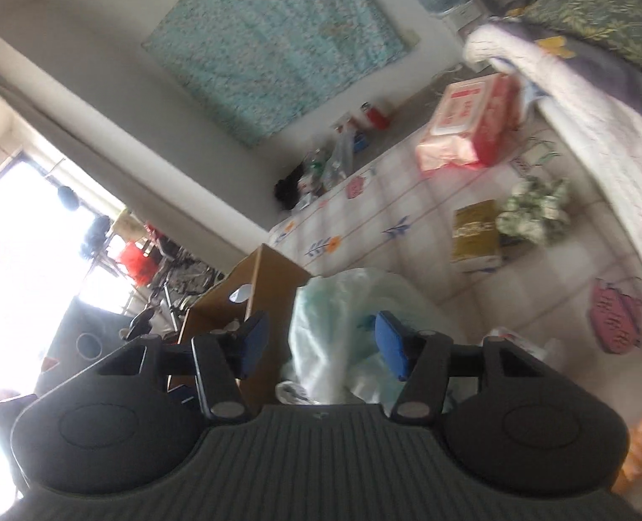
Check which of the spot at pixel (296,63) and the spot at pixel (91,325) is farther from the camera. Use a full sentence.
Out of the spot at pixel (296,63) and the spot at pixel (91,325), the one further from the camera is the spot at pixel (91,325).

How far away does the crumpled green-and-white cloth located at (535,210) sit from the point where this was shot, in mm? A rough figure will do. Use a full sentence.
Seen from the camera, the crumpled green-and-white cloth located at (535,210) lies at a depth of 269 mm.

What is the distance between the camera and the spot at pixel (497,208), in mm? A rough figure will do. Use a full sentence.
Seen from the camera, the spot at pixel (497,208) lies at a depth of 319 mm.

